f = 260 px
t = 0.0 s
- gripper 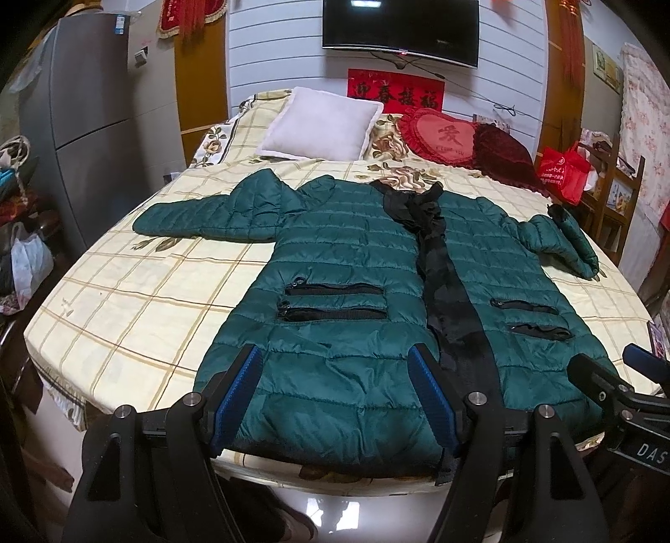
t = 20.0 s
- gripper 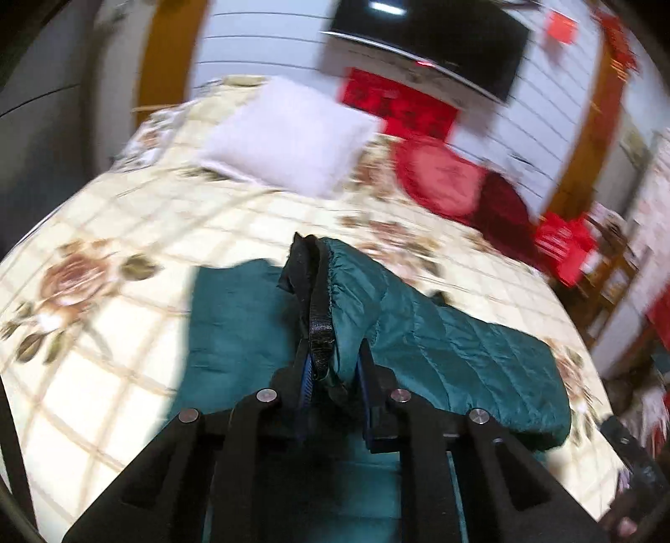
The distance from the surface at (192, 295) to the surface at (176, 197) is 35.5 cm.
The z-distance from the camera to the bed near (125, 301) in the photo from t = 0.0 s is 29.7 cm.
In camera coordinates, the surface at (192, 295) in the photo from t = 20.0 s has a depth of 22.6 cm.
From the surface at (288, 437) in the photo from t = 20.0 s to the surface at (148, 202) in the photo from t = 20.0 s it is 53.7 cm.
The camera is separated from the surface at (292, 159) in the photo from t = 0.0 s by 84.7 cm.
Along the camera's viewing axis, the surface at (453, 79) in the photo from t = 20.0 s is 69.7 cm out.
